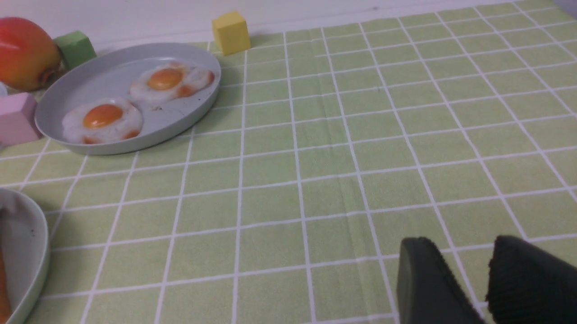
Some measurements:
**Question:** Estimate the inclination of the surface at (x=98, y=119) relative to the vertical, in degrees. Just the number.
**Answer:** 78

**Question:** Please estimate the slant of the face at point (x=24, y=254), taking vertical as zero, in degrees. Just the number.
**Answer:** 89

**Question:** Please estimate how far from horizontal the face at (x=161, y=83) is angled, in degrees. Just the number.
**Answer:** 9

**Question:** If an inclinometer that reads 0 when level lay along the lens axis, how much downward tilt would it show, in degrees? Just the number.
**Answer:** 42

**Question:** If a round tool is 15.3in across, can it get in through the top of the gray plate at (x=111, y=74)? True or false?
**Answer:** False

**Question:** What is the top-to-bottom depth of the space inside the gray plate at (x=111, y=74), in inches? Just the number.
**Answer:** 0.6

